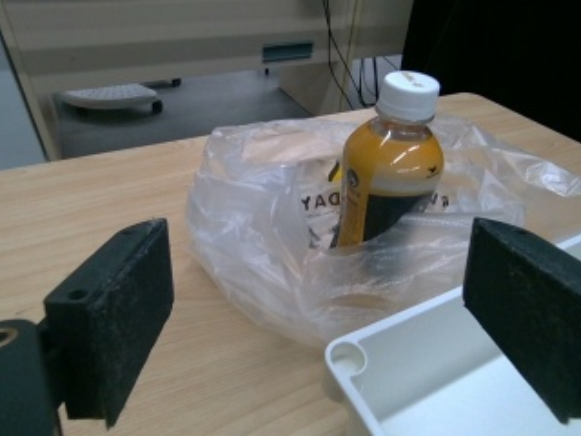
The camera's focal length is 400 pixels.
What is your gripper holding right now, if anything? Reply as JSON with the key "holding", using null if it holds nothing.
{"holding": null}
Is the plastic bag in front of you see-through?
Yes, the plastic bag is see-through.
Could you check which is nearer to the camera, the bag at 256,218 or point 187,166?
bag at 256,218
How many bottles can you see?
You can see one bottle.
